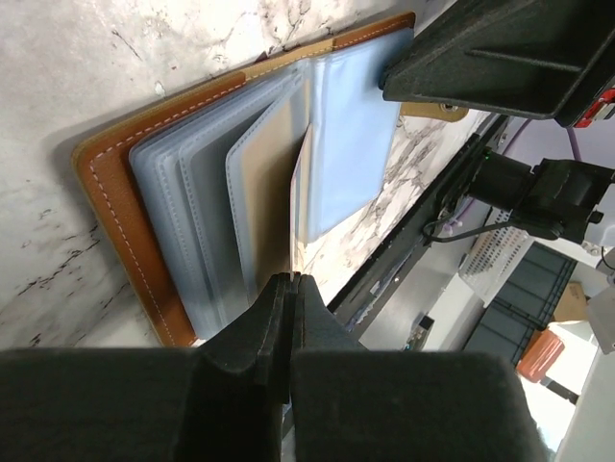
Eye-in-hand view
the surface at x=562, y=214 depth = 39.8 cm
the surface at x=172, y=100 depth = 10.3 cm
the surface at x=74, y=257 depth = 10.5 cm
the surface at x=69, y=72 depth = 8.3 cm
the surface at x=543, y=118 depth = 17.1 cm
